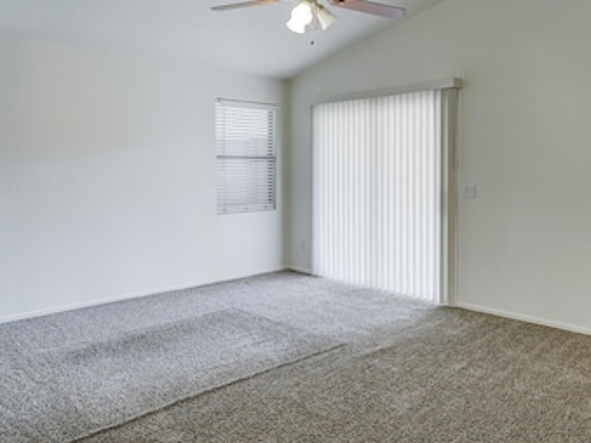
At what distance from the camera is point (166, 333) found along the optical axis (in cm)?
439

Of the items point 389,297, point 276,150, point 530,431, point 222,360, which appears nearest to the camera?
point 530,431

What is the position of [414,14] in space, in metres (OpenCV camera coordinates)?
(1.21, -2.12, 5.01)

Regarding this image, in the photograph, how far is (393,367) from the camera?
11.7 feet

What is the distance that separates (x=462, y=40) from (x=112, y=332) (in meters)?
4.08

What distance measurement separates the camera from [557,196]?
4192 millimetres

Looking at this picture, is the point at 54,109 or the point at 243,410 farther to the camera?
the point at 54,109

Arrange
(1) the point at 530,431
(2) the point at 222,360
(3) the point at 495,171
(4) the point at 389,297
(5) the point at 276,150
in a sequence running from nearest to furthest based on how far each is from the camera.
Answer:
1. (1) the point at 530,431
2. (2) the point at 222,360
3. (3) the point at 495,171
4. (4) the point at 389,297
5. (5) the point at 276,150

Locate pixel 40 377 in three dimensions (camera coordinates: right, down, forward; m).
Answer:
(-1.65, 1.00, 3.57)

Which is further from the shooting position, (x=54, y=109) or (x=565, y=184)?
(x=54, y=109)

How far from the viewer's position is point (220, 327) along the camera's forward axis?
453cm

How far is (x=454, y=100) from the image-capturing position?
4767 mm

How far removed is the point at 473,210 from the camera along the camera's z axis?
15.7 ft

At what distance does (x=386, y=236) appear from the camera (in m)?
5.60

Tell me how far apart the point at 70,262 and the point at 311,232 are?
9.00ft

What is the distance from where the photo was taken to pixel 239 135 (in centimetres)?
634

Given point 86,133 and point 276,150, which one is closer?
point 86,133

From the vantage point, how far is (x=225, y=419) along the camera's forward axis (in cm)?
291

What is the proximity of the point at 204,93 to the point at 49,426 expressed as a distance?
13.0 ft

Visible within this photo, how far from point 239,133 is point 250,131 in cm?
17

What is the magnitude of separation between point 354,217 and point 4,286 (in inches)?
138

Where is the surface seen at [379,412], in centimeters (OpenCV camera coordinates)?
(47, 105, 292)

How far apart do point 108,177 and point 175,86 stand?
124 cm
